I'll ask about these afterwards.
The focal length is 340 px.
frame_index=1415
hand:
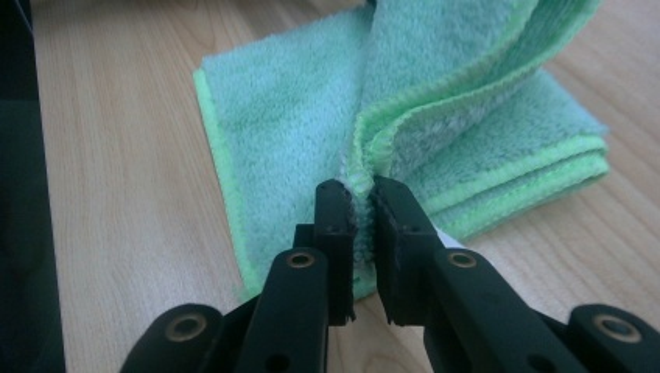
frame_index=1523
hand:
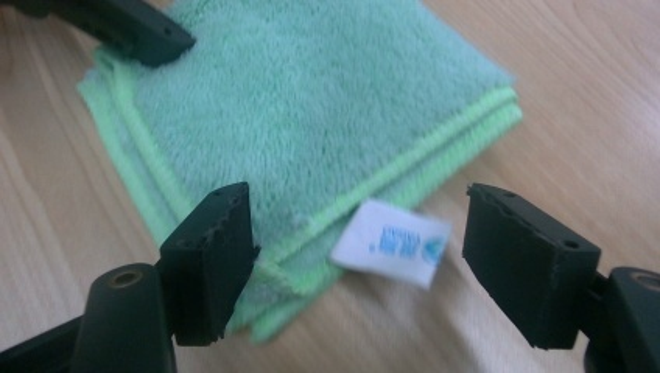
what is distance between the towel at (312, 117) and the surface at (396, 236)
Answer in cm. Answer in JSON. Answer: {"estimate_cm": 5.3}
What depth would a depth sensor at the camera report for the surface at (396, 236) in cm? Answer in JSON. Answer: {"estimate_cm": 9.6}
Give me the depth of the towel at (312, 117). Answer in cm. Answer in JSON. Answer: {"estimate_cm": 12.1}
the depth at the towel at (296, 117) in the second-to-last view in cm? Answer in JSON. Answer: {"estimate_cm": 13.9}
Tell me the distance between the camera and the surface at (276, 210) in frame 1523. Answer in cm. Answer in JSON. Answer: {"estimate_cm": 9.9}
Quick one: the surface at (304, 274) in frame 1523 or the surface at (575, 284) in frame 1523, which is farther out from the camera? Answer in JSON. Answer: {"estimate": "surface at (304, 274) in frame 1523"}
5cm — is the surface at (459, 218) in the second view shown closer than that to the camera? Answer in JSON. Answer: {"estimate": false}
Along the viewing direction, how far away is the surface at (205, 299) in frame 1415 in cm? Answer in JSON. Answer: {"estimate_cm": 12.5}
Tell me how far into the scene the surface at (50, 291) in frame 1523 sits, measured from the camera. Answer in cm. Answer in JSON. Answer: {"estimate_cm": 11.2}
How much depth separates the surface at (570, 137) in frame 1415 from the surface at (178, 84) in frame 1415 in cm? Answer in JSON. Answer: {"estimate_cm": 8.3}
